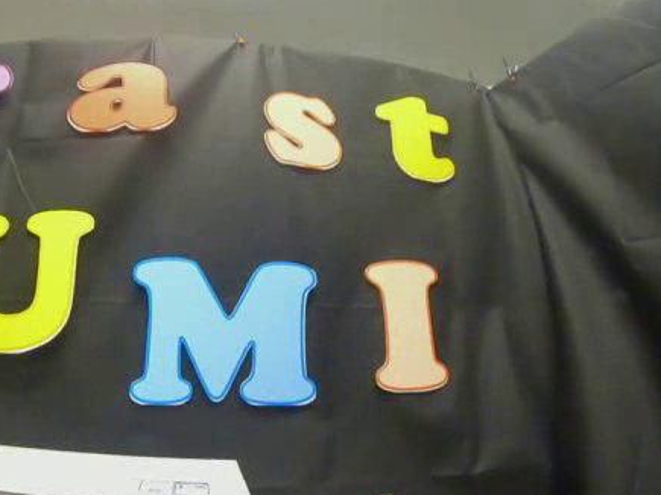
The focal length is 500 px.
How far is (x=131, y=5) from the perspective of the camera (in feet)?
6.248

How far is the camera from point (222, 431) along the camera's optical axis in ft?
2.589

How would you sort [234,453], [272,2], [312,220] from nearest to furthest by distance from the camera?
[234,453] → [312,220] → [272,2]

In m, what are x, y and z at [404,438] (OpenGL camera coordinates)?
(0.170, -0.406, -0.895)

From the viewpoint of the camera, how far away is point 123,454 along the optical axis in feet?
2.323

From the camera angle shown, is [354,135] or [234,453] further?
[354,135]

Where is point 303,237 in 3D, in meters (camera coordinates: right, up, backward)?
(-0.053, 0.022, -0.969)

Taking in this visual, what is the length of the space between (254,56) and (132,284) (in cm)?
69.5

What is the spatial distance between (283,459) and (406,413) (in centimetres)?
26.9

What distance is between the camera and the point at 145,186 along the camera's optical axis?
89.5cm

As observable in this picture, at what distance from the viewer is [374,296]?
97.6 centimetres

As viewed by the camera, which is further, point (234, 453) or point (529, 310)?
point (529, 310)

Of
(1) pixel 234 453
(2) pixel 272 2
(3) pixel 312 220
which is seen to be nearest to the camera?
(1) pixel 234 453

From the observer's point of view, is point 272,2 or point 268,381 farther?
point 272,2

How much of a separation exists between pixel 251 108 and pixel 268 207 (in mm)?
272

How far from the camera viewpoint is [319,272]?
0.956 meters

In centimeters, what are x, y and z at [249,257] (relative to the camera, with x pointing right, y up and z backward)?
(-15.3, -2.2, -91.7)

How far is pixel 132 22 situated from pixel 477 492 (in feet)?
8.031

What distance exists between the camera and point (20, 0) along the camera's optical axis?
5.467 feet

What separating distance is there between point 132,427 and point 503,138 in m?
1.163

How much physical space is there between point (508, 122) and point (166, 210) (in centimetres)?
91.0

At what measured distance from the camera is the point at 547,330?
1018mm

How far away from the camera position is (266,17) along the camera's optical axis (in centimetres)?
211.6
